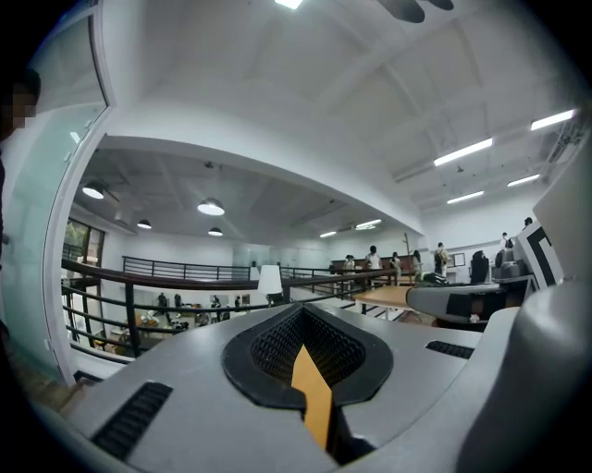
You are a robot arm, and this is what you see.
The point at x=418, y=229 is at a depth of 395 centimeters.
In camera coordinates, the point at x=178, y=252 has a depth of 454 centimeters.
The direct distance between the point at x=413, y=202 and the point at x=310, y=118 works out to 454 centimeters.
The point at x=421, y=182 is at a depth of 336 centimeters.
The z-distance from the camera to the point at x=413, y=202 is 417 centimeters.
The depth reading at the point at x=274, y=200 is 474 centimeters.
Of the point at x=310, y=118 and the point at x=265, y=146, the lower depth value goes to the point at x=265, y=146.
